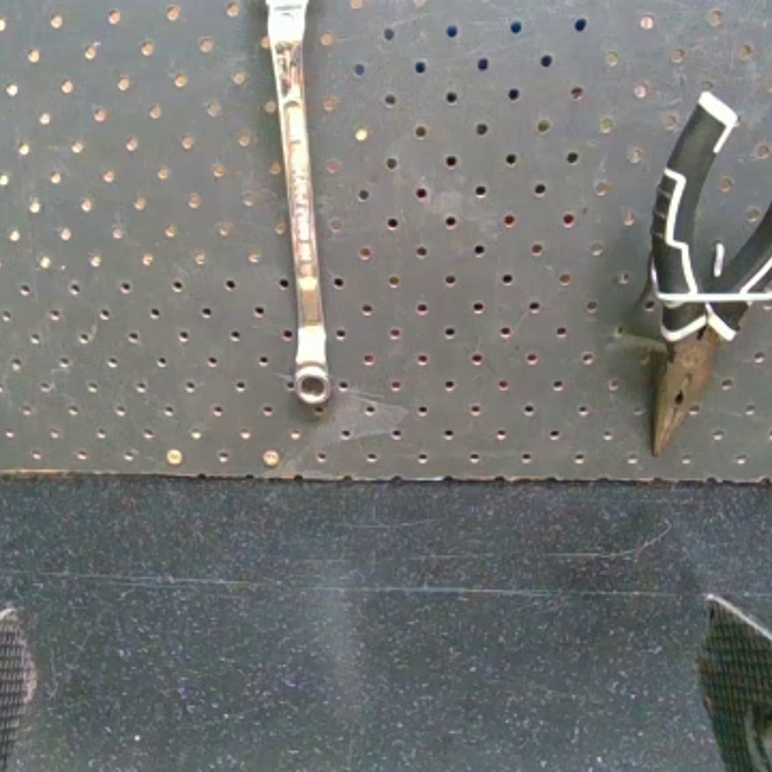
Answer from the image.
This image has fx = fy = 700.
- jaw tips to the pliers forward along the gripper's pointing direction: 0.22 m
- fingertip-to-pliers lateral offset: Right 0.14 m
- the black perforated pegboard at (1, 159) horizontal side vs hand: Left
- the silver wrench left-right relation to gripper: Left
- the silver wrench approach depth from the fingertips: 0.24 m
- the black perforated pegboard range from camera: 0.32 m
